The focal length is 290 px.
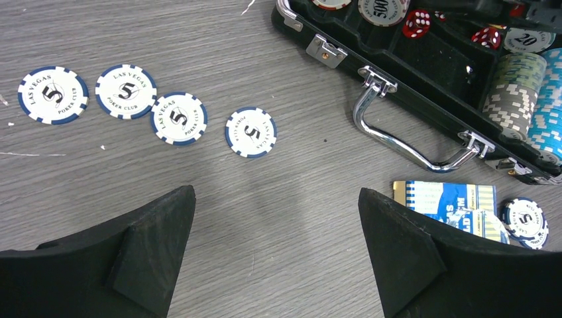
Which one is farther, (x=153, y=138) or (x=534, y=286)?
(x=153, y=138)

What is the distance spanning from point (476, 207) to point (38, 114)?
34.1 centimetres

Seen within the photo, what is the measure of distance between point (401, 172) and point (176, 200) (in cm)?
20.1

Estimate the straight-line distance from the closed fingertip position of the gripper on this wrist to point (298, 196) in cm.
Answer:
8.2

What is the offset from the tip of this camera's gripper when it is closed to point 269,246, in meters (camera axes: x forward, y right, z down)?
(0.069, -0.006, 0.047)

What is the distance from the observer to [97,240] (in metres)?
0.079

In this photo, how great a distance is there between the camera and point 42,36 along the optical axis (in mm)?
195

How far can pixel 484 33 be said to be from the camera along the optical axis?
0.268m

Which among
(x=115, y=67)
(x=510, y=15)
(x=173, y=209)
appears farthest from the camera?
(x=115, y=67)

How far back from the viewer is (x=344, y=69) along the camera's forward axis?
0.774 ft

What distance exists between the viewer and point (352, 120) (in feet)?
0.815

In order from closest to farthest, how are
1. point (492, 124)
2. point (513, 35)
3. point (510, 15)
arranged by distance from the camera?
point (510, 15) → point (492, 124) → point (513, 35)

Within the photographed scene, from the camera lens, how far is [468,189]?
24.5 centimetres

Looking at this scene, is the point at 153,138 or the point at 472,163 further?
the point at 472,163

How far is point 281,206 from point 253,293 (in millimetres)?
68

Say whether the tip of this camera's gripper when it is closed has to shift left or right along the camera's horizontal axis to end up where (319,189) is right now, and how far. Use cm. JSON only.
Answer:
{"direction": "right", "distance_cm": 3.5}

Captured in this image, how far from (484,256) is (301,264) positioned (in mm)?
175

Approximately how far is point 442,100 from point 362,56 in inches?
2.92

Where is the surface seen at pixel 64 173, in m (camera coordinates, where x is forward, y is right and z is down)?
(0.189, -0.144, 0.009)

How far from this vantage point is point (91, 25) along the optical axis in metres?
0.204

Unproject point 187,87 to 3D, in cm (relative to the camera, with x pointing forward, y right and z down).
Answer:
(21.6, -7.1, -5.4)

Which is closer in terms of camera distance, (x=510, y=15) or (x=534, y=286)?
(x=534, y=286)

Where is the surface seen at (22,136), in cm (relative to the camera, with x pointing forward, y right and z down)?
(18.6, -16.9, -1.5)

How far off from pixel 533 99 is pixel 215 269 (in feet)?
0.967

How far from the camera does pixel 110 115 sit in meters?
0.201

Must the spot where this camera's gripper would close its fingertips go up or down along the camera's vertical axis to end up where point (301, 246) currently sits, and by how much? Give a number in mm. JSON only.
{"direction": "down", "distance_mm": 49}

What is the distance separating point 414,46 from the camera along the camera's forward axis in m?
0.265
